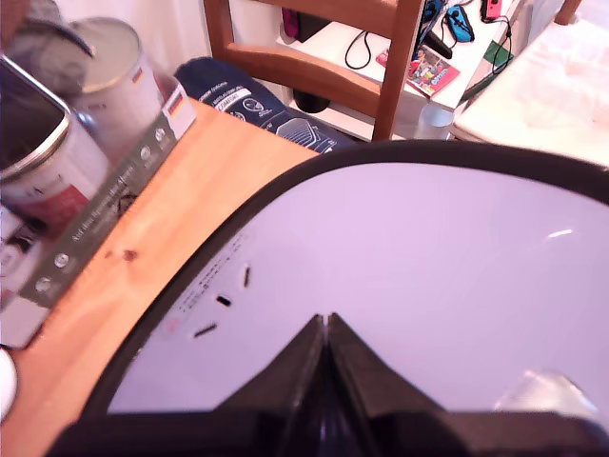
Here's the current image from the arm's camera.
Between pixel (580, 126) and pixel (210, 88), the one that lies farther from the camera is pixel (580, 126).
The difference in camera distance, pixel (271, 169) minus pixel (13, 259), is 12.4 cm.
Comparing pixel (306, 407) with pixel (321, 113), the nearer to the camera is pixel (306, 407).
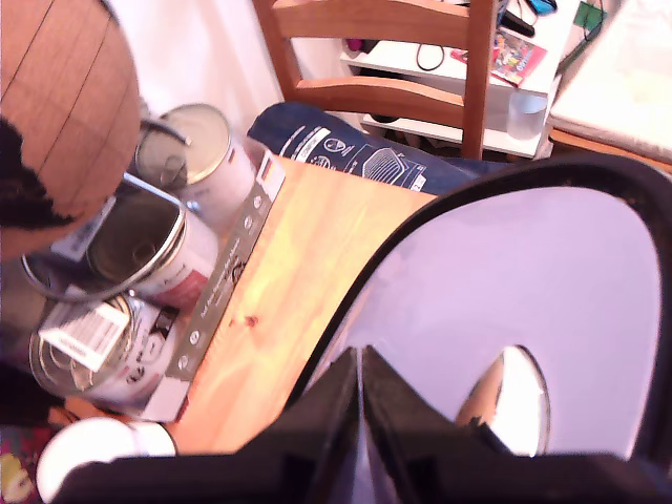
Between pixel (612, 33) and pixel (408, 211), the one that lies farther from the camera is pixel (612, 33).
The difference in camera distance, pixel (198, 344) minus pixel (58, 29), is 23.5 cm.
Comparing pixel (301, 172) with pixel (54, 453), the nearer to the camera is pixel (54, 453).
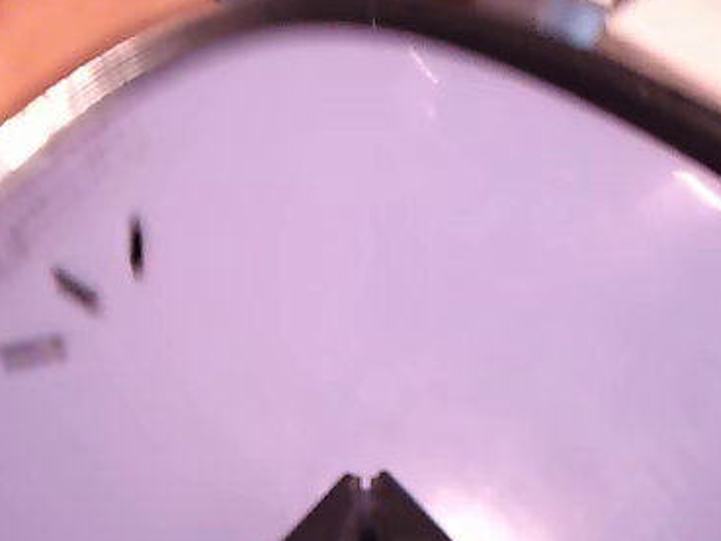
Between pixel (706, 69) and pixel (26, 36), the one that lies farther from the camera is pixel (706, 69).
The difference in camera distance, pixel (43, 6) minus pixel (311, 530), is 34.8 cm.
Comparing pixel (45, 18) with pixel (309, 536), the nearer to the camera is pixel (309, 536).
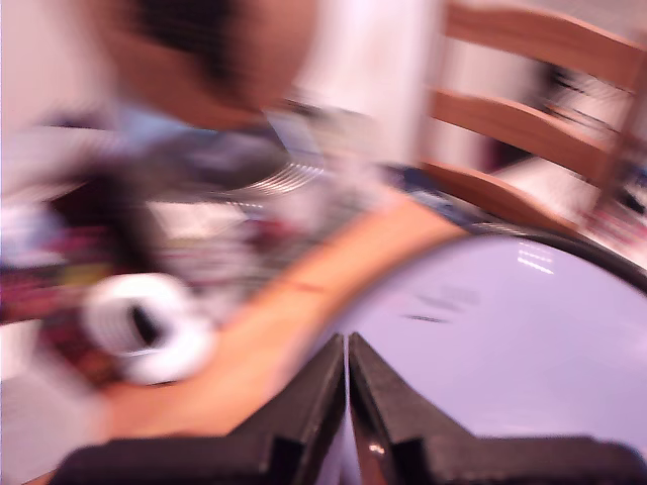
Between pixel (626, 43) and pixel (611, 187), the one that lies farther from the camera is pixel (611, 187).
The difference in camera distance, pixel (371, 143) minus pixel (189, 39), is 19.2 cm.
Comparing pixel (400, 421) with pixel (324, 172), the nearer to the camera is pixel (400, 421).
